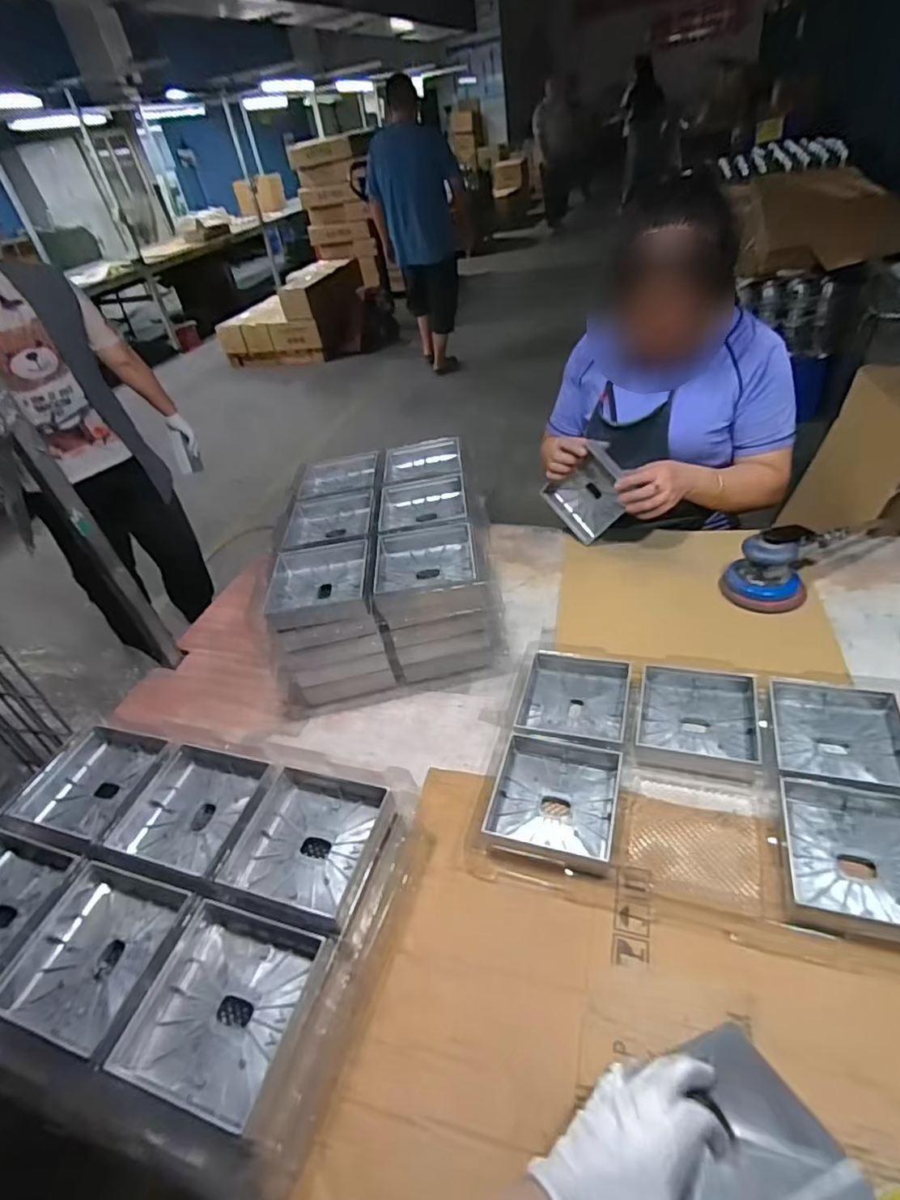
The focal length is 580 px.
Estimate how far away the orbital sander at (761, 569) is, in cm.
87.8
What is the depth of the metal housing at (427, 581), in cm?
82.5
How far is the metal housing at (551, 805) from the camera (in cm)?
66.5
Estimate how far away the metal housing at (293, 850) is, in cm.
59.4
